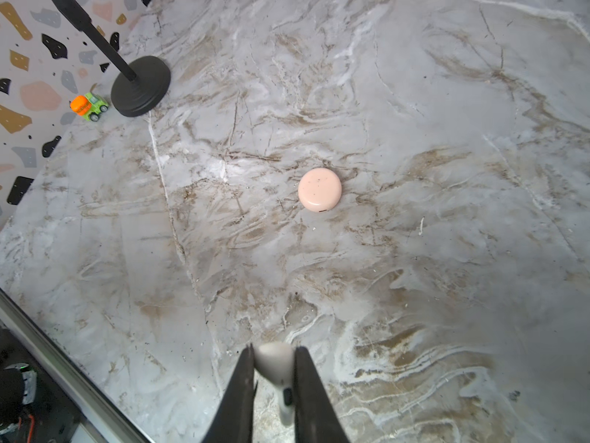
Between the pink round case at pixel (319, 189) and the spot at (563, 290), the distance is 23 centimeters.
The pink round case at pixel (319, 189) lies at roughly 28 centimeters from the camera.
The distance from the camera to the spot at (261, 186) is 32 centimeters.
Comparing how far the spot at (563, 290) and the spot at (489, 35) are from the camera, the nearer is the spot at (563, 290).
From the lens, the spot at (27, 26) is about 40 centimeters away.
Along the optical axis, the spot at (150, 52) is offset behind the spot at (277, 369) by 37 centimeters.
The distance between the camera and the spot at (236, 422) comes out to 6 centimeters.
